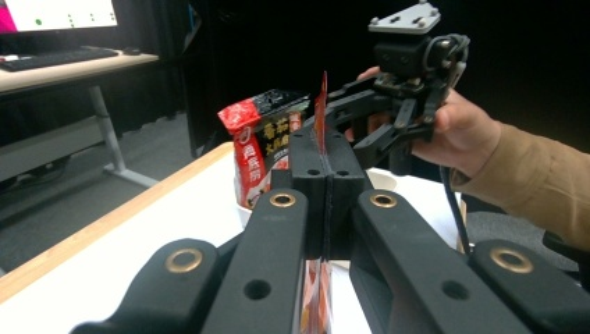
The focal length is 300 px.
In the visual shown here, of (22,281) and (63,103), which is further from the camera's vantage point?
(63,103)

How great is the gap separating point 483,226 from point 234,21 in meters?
1.540

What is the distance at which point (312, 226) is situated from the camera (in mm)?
91

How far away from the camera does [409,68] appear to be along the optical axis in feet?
0.900

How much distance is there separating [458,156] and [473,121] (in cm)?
4.5

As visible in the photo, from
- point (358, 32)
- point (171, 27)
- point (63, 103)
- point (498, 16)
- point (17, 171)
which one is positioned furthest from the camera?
point (171, 27)

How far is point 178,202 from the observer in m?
0.566

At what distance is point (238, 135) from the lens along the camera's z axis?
1.356 feet

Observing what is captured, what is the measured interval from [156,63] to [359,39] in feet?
2.903

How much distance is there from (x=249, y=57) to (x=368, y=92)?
1.313m

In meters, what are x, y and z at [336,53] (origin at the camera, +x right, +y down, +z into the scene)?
(0.170, -0.470, 1.245)

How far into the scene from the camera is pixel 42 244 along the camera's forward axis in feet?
4.590

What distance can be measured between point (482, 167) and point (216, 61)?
1442 millimetres

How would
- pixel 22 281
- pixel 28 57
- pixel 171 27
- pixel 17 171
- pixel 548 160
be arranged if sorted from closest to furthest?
pixel 548 160, pixel 22 281, pixel 28 57, pixel 17 171, pixel 171 27

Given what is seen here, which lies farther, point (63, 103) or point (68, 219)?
point (63, 103)

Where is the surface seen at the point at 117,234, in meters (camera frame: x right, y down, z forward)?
(-0.290, 0.110, 0.491)

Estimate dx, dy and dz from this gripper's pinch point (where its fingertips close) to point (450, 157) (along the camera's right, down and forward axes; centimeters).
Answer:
(16.2, -0.5, 21.5)

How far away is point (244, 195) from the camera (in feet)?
1.524

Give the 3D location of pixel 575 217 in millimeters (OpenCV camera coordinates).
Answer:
(290, 52, 310)

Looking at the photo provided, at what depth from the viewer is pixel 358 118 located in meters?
0.313

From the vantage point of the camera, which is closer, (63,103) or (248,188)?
(248,188)

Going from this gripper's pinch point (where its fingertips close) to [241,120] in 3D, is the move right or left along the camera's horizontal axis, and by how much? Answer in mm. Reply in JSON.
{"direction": "left", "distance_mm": 76}

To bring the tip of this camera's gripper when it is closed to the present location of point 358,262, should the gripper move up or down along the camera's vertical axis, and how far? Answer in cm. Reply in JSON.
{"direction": "down", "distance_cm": 3.1}

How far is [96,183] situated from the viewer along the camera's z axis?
6.071ft

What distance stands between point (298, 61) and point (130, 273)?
1148 millimetres

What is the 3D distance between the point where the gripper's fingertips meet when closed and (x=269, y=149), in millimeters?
365

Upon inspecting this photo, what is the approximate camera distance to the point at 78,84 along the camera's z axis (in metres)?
1.107
